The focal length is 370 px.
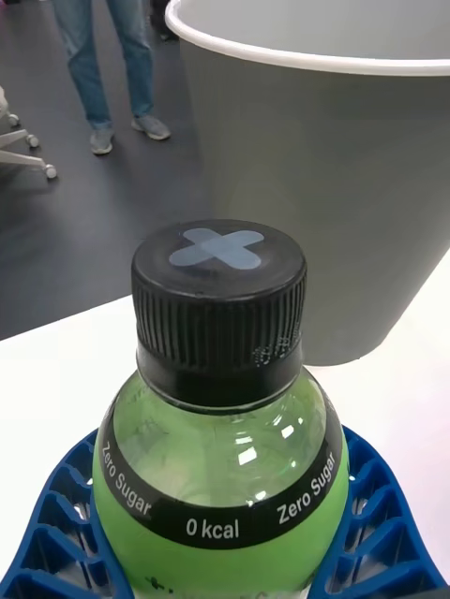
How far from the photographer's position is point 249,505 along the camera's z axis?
0.253 feet

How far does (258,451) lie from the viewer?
0.265 feet

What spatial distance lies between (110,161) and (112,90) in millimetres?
1024

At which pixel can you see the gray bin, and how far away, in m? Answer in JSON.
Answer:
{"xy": [318, 168], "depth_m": 0.161}

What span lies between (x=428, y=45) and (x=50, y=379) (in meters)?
0.385

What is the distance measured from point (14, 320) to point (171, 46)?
309.5 centimetres

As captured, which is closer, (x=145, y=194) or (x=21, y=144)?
(x=145, y=194)

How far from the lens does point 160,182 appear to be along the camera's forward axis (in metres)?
1.862

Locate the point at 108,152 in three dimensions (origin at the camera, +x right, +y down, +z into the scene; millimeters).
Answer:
(-640, -830, 2034)

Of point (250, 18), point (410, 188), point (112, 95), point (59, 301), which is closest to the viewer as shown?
point (410, 188)

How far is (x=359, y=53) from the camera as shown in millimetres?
282

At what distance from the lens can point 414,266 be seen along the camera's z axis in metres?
0.219

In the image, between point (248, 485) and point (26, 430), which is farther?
point (26, 430)

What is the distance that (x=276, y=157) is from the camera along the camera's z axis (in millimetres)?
167

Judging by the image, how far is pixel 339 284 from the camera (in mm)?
223

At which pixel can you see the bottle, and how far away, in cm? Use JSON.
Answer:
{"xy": [219, 450], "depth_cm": 7.9}

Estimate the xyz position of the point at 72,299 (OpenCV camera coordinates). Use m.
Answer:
(-0.556, -0.005, 1.353)

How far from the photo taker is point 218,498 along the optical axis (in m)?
0.077

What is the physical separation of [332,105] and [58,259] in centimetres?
153.8
